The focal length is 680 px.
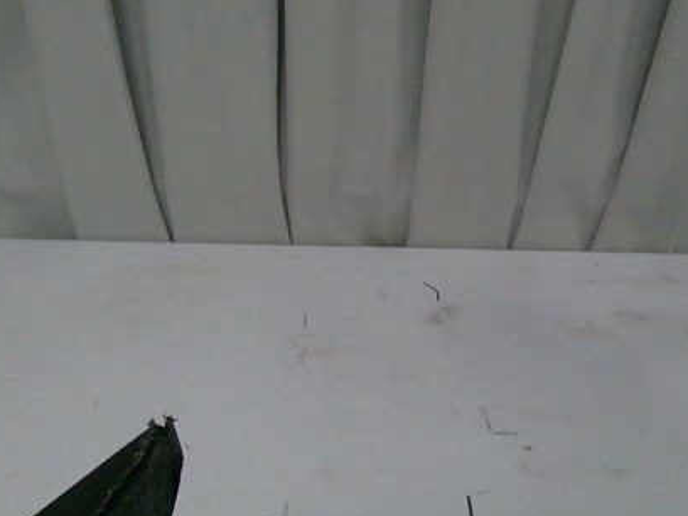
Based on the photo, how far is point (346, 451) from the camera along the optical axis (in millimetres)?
446

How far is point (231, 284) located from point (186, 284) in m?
0.042

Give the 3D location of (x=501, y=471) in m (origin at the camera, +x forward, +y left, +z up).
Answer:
(0.429, -0.103, -0.140)

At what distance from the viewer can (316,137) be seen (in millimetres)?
629

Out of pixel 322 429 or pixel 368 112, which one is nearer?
pixel 322 429

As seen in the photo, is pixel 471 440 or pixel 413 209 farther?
pixel 413 209

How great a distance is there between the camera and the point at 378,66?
591mm

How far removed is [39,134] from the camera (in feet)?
2.130

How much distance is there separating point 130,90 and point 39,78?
73 millimetres

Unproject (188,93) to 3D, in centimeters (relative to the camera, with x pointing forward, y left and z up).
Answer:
(60.6, 13.6, 14.4)

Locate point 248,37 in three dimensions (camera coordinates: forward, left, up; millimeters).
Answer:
(578, 79, 184)

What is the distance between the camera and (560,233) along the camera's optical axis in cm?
68.6

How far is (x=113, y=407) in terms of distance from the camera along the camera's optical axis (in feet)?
1.606

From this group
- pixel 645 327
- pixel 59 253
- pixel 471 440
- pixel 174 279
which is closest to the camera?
pixel 471 440

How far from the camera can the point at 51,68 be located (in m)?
0.588

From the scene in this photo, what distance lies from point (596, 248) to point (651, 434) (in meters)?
0.274

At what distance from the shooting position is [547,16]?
0.563 meters

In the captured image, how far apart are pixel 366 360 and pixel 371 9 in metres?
0.288

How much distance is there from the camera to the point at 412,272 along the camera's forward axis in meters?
0.657

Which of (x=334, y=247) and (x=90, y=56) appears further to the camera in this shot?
(x=334, y=247)

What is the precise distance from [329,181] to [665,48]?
0.319 metres

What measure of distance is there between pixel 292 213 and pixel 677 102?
0.370m

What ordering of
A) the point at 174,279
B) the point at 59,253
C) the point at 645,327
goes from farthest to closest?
the point at 59,253 → the point at 174,279 → the point at 645,327
